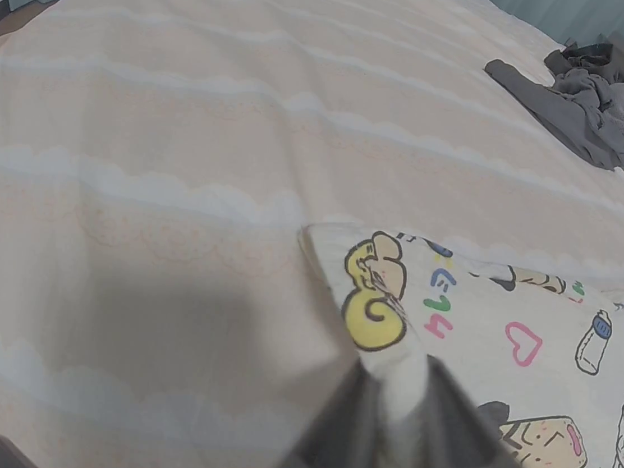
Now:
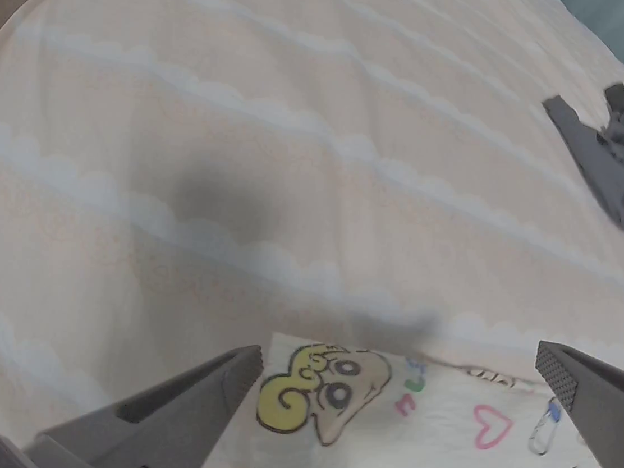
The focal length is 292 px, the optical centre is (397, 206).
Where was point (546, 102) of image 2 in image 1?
[486, 67]
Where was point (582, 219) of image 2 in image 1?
[551, 156]
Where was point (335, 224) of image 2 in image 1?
[290, 163]
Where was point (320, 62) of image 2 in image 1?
[260, 47]
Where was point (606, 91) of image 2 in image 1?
[546, 60]
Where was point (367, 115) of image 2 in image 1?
[310, 81]
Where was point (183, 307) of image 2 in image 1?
[130, 255]
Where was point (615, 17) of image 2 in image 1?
[541, 4]
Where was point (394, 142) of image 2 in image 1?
[341, 98]
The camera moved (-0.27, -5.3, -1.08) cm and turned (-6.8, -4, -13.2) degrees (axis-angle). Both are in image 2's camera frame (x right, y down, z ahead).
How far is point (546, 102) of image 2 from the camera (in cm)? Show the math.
Same point in image 1: (486, 67)
Lens distortion: too large to triangulate
Depth by eye ≈ 30.4 cm
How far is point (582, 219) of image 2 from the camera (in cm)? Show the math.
Same point in image 1: (551, 156)
Lens distortion: too large to triangulate
Depth by eye ≈ 25.0 cm
